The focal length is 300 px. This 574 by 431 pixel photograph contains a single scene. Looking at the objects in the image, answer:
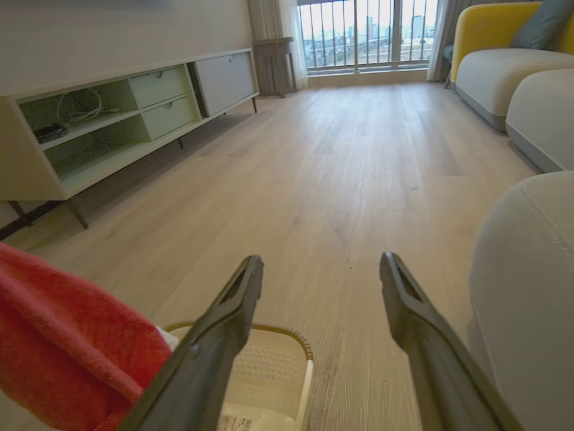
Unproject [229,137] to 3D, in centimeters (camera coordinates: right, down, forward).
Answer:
(-40.9, -55.5, 219.9)

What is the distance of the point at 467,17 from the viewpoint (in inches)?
88.48

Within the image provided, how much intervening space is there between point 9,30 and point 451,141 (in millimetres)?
2112

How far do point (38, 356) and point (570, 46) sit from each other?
2.740 meters

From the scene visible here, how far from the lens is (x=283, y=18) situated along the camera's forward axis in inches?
126.56

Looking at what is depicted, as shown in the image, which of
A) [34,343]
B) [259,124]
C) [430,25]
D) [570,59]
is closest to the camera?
[34,343]

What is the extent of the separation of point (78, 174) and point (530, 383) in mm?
1559

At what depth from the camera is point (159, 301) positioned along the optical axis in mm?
852

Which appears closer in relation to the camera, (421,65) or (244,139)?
(244,139)

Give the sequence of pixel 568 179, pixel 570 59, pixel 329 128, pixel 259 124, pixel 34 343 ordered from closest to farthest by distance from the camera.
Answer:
pixel 34 343
pixel 568 179
pixel 570 59
pixel 329 128
pixel 259 124

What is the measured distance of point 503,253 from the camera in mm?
403

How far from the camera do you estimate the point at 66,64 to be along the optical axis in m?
1.524

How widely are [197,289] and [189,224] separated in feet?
1.282

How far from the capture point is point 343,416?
1.683 feet

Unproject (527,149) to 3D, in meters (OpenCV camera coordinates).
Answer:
(1.054, -0.288, 1.191)

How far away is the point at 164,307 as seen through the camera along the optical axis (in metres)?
0.831

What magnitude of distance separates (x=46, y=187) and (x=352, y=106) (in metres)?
2.219

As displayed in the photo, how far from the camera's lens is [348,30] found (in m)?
3.499

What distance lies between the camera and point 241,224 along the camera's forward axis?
1.139m

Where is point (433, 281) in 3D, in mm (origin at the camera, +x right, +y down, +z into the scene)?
(378, 172, 736)

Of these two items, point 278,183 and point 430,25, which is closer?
point 278,183

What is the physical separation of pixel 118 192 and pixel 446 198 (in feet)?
5.070

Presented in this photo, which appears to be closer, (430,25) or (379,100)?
(379,100)
